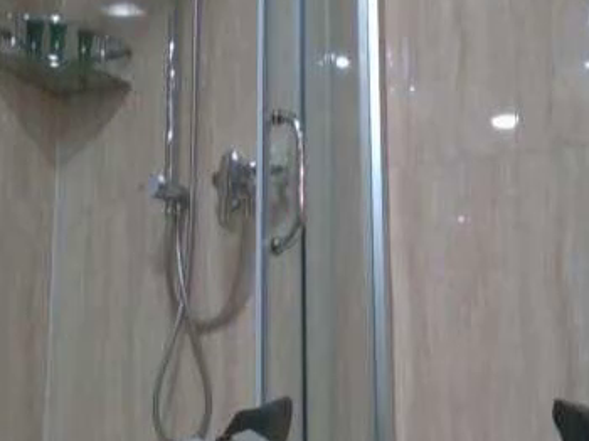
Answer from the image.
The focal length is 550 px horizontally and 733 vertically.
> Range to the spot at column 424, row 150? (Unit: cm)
about 110.8 cm
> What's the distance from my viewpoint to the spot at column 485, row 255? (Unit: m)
about 1.028 m
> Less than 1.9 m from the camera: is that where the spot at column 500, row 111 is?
yes
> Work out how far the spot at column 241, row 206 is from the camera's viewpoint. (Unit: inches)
about 47.9 in
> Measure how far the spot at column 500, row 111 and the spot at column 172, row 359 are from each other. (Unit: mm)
about 811 mm
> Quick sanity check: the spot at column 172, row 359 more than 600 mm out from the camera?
yes
